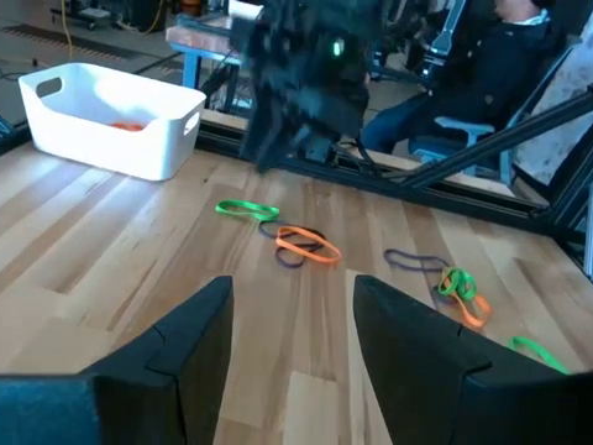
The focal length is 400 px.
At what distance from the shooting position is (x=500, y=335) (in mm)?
386

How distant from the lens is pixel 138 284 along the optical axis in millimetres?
320

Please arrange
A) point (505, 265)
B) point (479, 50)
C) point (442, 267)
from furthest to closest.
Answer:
point (479, 50) > point (505, 265) > point (442, 267)

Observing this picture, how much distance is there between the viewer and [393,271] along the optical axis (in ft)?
1.419

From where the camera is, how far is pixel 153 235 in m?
0.381

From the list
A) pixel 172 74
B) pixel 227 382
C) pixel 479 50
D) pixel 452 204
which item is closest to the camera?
pixel 227 382

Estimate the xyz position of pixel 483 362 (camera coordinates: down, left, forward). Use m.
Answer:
(0.022, -0.028, 0.063)

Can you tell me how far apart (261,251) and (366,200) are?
8.48 inches

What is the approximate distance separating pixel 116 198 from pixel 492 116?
170.3cm

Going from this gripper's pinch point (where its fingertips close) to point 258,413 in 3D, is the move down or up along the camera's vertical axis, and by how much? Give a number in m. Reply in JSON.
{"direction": "down", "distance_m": 0.103}

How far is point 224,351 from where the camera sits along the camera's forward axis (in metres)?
0.088

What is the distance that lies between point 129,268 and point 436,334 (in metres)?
0.311

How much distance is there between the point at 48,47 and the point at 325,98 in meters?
4.435

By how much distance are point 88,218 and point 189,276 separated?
0.126 meters

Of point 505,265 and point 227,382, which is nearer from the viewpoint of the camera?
point 227,382

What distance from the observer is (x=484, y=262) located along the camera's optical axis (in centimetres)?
49.8

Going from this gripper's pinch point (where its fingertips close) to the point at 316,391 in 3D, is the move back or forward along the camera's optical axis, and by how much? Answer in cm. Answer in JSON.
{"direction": "forward", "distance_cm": 17.0}

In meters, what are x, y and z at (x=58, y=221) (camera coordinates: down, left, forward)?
(-0.001, 0.226, 0.360)

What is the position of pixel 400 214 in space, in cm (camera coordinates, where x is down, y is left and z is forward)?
(-1.1, -13.9, 55.5)

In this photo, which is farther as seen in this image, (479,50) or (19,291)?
(479,50)

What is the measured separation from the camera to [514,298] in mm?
447

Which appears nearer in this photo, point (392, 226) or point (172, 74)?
point (392, 226)

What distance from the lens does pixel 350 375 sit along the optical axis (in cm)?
29.9

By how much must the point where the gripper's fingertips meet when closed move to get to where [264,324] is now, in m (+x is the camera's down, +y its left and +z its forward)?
(0.062, 0.027, 0.211)

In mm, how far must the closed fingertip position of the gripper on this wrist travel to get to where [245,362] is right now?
196

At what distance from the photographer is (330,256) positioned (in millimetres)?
424

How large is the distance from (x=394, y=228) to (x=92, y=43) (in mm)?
4705
